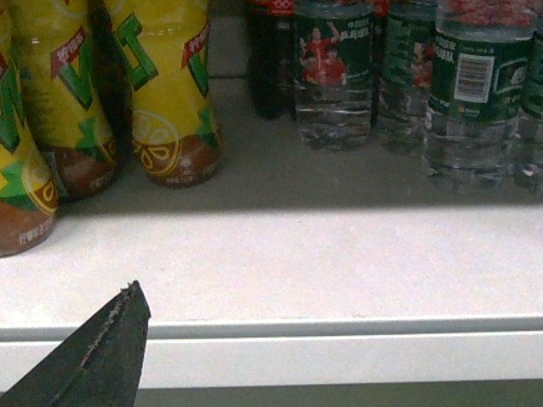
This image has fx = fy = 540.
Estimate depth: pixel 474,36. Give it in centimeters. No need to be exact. It's about 33 cm away.
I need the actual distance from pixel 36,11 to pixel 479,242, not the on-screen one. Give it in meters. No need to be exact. Just about 0.31 m.
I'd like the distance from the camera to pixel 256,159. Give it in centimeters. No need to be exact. Somewhere near 45 cm.
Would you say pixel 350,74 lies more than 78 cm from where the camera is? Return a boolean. False
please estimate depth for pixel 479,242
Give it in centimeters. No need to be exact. I'd say 34 cm.
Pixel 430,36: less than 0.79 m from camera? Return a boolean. True
